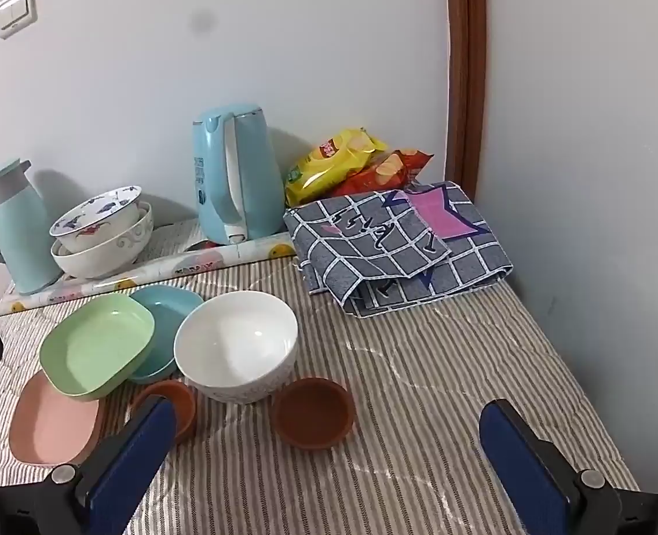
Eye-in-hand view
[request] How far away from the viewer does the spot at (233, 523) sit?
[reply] roughly 9.0 inches
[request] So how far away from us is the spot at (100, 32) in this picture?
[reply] roughly 16.4 inches
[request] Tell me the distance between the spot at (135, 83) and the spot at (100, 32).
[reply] roughly 5.1 inches
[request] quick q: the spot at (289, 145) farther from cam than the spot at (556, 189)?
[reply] yes
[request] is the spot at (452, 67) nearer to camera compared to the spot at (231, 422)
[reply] no
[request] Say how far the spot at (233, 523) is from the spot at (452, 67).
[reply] roughly 29.7 inches
